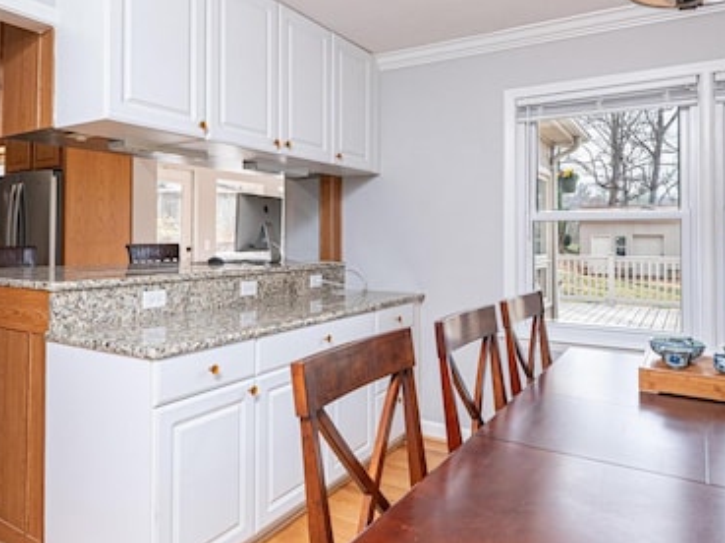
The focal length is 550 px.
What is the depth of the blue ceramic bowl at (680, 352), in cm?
170.6
